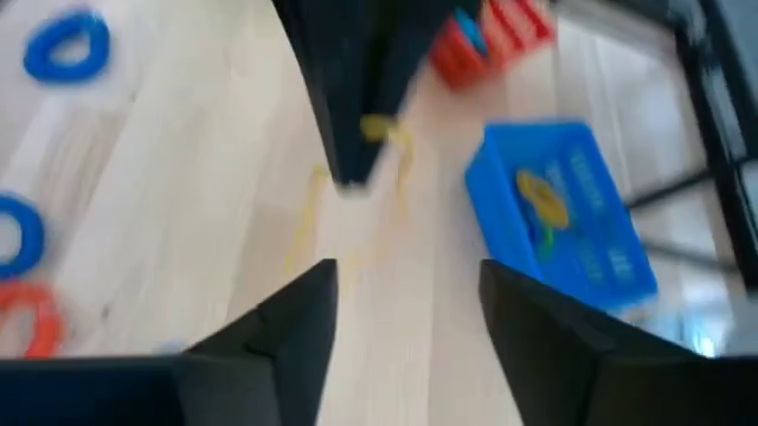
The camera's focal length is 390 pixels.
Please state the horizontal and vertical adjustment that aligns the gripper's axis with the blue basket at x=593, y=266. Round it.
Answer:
Right by 7 in, then down by 4 in.
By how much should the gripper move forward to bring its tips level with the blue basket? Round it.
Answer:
8 in.
